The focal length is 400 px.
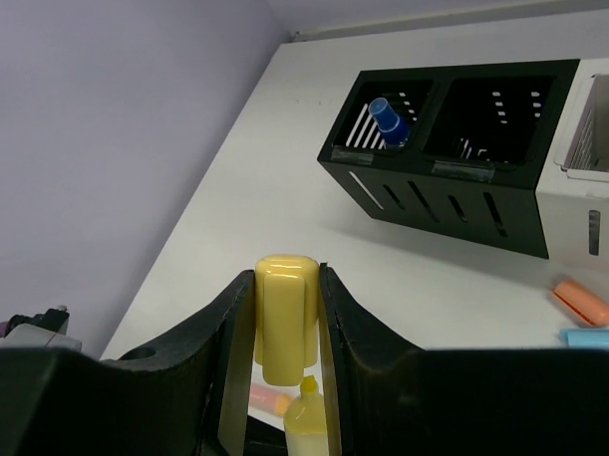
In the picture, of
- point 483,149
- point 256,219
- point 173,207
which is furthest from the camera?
point 173,207

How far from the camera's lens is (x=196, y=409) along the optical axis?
0.207 ft

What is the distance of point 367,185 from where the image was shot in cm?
37.5

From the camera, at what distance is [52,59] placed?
0.516 meters

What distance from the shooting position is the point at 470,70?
0.319m

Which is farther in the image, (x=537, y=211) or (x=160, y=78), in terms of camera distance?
(x=160, y=78)

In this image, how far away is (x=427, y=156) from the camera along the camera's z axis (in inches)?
11.95

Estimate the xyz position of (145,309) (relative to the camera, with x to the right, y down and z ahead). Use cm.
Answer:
(-25.6, 13.1, 62.8)

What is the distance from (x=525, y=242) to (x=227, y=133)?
0.561 m

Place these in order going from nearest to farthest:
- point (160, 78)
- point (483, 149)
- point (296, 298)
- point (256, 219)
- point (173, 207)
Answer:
point (296, 298) < point (483, 149) < point (256, 219) < point (160, 78) < point (173, 207)

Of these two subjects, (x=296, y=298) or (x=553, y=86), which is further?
(x=553, y=86)

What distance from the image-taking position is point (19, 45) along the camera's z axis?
489mm

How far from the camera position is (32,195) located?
0.538 metres

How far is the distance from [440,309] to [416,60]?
0.354 metres

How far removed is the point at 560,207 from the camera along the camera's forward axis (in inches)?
10.07

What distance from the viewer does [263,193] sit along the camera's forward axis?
1.949 feet

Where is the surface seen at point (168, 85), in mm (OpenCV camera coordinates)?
(-222, -234, 640)

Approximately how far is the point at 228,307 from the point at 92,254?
1.973ft

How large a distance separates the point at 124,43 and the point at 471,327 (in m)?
0.596

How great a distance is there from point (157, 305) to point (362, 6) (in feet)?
1.923

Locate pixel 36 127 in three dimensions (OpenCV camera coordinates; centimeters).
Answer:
(-36.1, -13.5, 52.2)

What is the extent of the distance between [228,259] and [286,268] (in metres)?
0.449

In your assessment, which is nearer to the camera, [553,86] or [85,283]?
[553,86]
